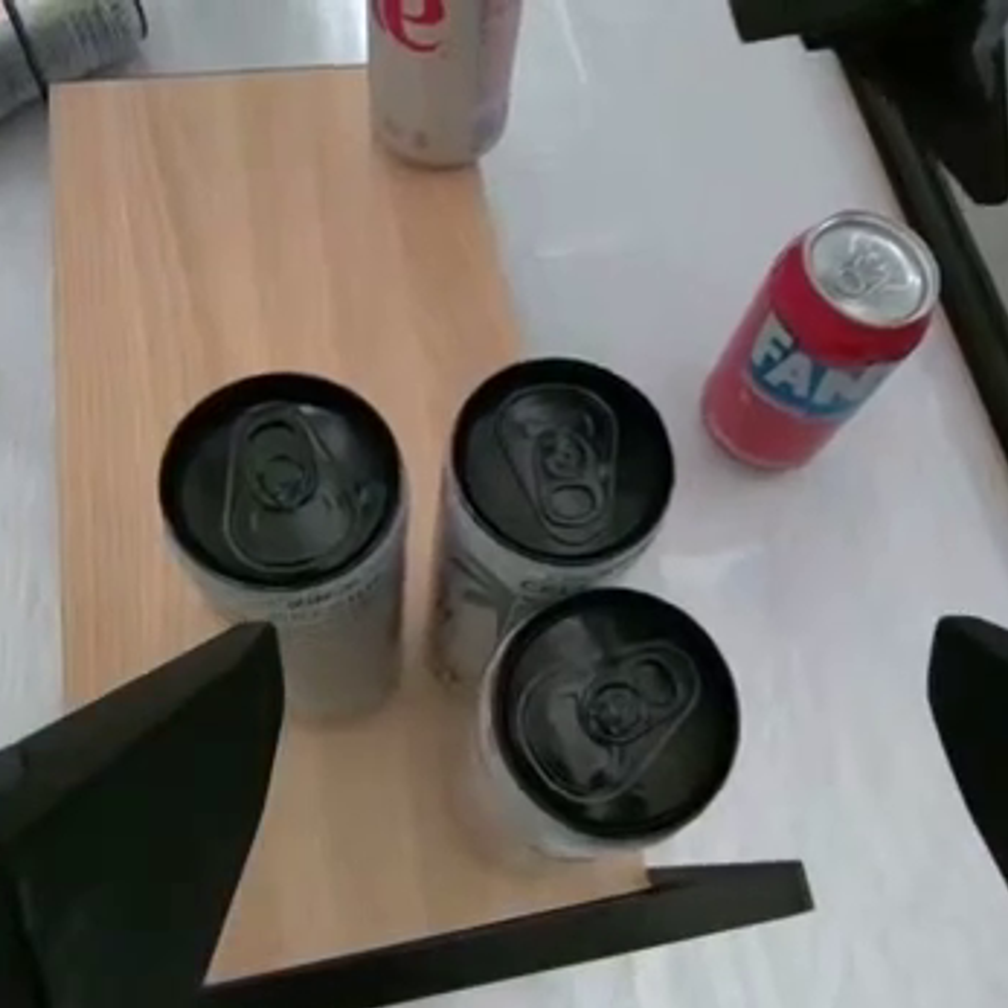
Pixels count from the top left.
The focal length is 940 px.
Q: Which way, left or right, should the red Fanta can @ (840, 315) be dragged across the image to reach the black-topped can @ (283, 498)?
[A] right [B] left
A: [B]
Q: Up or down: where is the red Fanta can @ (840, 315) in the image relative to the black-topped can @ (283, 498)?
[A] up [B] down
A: [A]
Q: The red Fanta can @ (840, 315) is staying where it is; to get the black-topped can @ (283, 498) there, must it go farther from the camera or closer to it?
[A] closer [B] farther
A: [B]
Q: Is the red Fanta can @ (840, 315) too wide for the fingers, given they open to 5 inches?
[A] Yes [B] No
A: [B]
